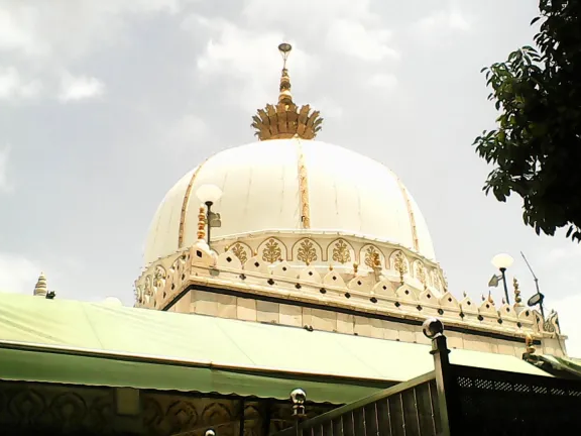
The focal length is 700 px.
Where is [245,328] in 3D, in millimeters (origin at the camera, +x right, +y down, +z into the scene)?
(-528, 1301, 8206)

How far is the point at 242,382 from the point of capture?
6.72 meters

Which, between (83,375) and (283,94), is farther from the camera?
(283,94)

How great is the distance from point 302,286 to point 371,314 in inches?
51.3

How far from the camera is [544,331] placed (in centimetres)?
1338

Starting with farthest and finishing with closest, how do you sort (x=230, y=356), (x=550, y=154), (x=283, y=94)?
(x=283, y=94) > (x=230, y=356) > (x=550, y=154)

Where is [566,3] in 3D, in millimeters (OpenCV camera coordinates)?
(2352, -1827, 5890)

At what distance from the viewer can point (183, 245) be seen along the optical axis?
15.7 m

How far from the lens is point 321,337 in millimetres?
8526

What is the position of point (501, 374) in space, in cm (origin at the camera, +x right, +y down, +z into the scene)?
(149, 111, 488)

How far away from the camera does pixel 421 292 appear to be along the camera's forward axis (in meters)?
12.7

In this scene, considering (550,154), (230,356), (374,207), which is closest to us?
(550,154)

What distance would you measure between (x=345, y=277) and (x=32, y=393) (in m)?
7.70

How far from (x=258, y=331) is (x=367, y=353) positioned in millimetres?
1326

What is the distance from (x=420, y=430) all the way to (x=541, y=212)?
7.53 ft

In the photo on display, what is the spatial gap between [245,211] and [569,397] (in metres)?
10.6

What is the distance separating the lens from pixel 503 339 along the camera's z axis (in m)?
12.8

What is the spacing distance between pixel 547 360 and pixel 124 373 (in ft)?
19.1

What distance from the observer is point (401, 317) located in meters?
11.8

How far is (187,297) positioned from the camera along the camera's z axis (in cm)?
1034

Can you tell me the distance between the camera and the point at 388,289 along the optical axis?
39.7 ft

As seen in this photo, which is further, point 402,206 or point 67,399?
point 402,206

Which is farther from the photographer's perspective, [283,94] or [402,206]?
[283,94]
